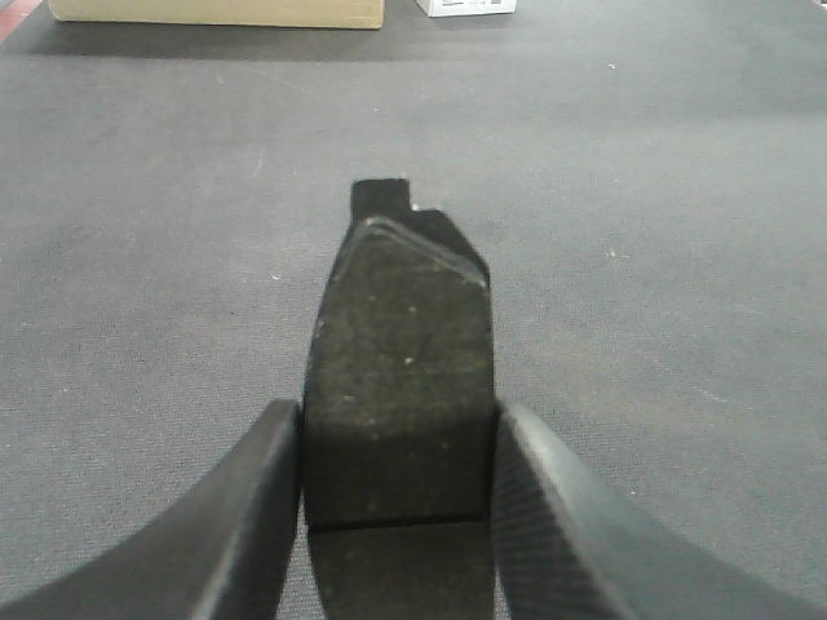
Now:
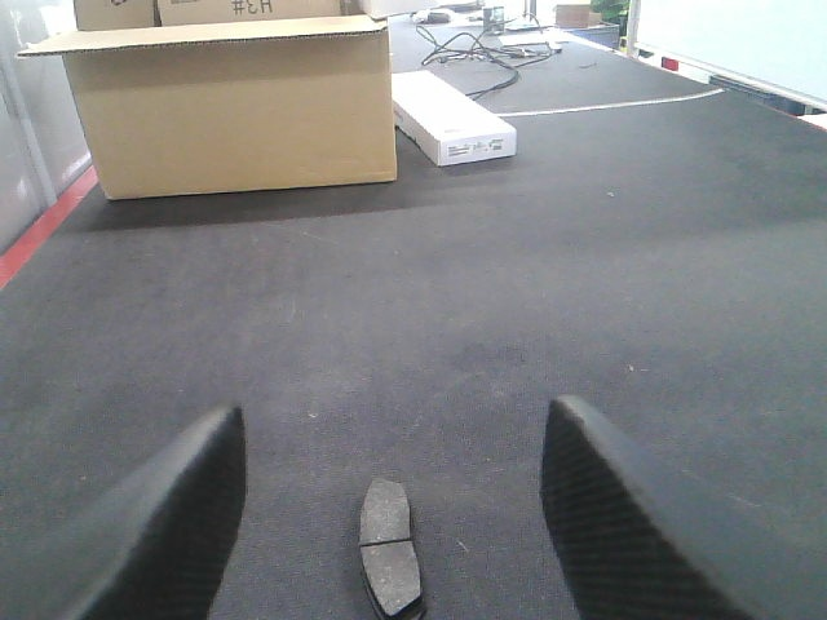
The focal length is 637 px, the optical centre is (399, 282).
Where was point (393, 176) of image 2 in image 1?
[378, 23]
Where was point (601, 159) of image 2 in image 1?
[606, 26]
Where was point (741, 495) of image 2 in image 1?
[707, 389]
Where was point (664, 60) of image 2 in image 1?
out of view
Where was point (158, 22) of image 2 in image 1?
out of view
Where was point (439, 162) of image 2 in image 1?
[431, 12]
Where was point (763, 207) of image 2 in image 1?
[768, 95]
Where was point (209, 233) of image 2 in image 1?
[170, 68]
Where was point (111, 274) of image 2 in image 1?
[58, 105]
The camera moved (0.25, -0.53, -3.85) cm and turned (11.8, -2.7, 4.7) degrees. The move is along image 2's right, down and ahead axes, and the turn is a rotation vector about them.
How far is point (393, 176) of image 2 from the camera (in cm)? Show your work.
In image 1: (378, 23)
Lens distortion: small
Without the rotation = (378, 23) rotated by (-11.8, 2.7, -4.7) degrees = (394, 167)
Disparity in y = 167 - 176 = -9 px, too small to triangulate
Depth ≈ 100.7 cm
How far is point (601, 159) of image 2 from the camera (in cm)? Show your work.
In image 1: (606, 26)
Lens distortion: small
Without the rotation = (606, 26) rotated by (-11.8, 2.7, -4.7) degrees = (610, 150)
Disparity in x = 610 - 601 = 9 px, too small to triangulate
Depth ≈ 105.0 cm
